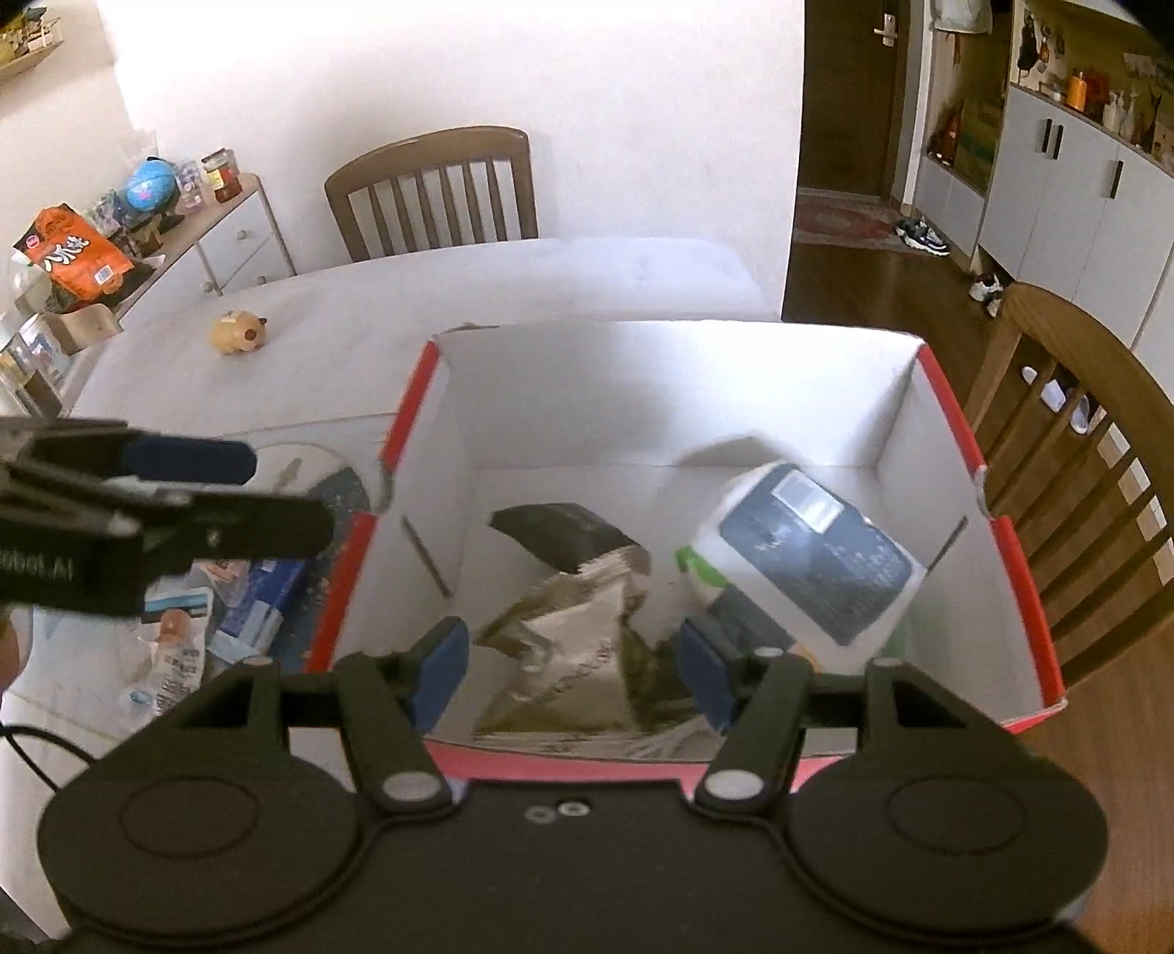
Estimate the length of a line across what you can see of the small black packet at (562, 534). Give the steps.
Physical size: about 3.6 cm
Edges: (544, 564), (581, 506)
Size in the image = sqrt((581 - 544)^2 + (564 - 506)^2) = 69 px
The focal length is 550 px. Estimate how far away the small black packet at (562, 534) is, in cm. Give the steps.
Depth = focal length * physical size / size in the image = 550 * 3.6 / 69 = 28.7 cm
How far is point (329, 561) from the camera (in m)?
0.333
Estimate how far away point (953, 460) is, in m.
0.221
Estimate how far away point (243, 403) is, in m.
0.461
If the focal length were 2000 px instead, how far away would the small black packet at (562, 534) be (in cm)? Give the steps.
Depth = focal length * physical size / size in the image = 2000 * 3.6 / 69 = 104.3 cm
